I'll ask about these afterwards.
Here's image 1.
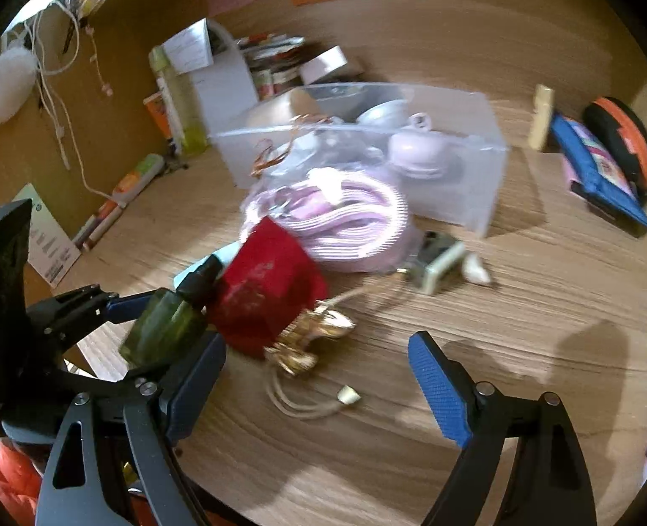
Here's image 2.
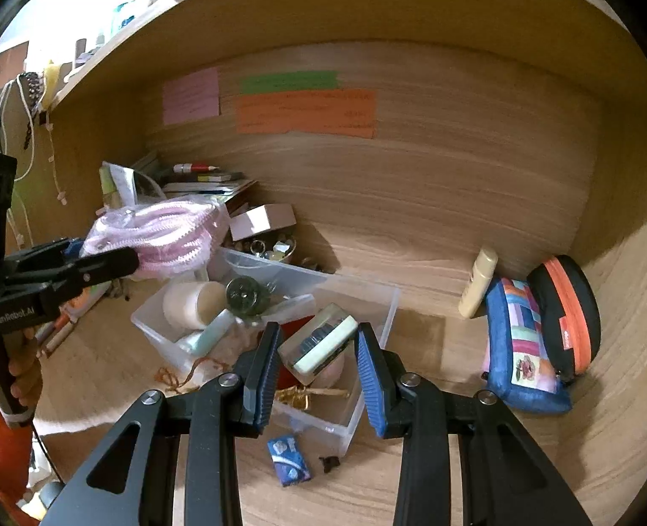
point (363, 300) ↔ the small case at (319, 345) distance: 188 mm
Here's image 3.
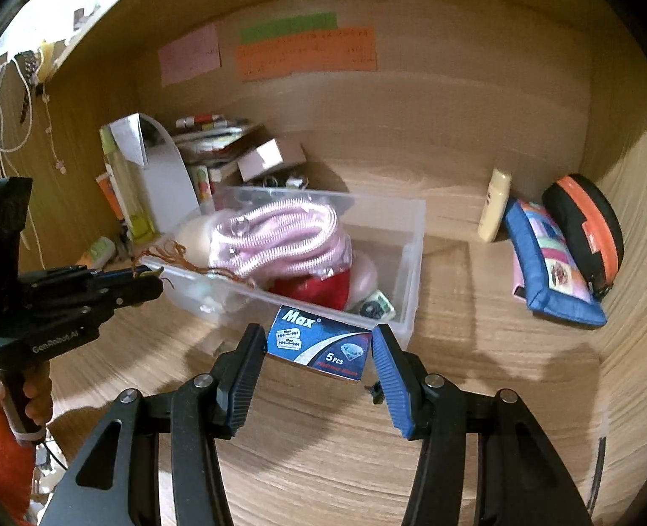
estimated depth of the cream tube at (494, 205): 281 mm
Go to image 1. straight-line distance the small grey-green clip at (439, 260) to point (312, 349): 90 mm
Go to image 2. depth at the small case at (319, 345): 108 mm
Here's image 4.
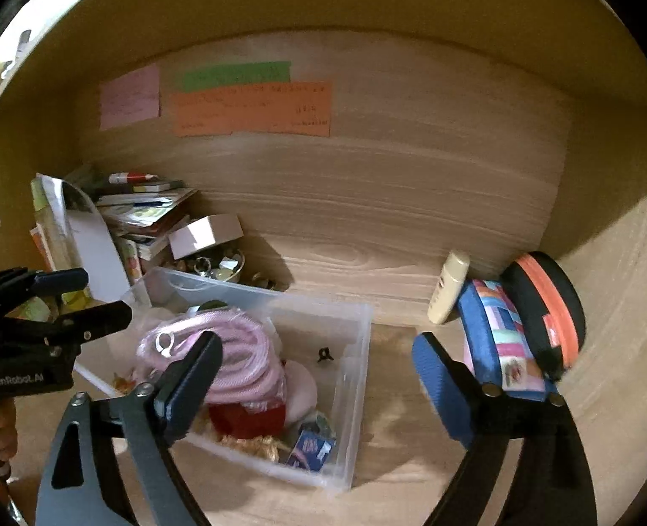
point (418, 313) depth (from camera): 346 mm
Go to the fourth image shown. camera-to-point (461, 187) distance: 274 mm
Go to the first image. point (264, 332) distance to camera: 134 mm
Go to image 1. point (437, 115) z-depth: 252 mm
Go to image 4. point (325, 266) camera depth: 362 mm
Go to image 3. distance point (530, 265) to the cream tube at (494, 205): 110 mm
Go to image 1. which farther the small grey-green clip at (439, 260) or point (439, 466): the small grey-green clip at (439, 260)
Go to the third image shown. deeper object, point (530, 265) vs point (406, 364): point (530, 265)
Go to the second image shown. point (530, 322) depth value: 227 mm
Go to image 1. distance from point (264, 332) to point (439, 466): 117 mm
